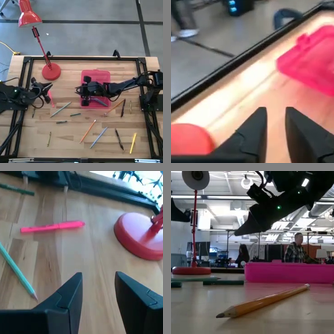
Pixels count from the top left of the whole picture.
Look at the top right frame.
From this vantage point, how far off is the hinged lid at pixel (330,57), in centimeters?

approximately 45.6 centimeters

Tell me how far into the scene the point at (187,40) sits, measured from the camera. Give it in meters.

approximately 2.932 meters

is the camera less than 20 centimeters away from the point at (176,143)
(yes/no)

no

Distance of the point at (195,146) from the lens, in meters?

approximately 0.279 meters

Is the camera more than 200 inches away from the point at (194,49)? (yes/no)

no

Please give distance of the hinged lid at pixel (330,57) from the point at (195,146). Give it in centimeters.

approximately 34.9 centimeters

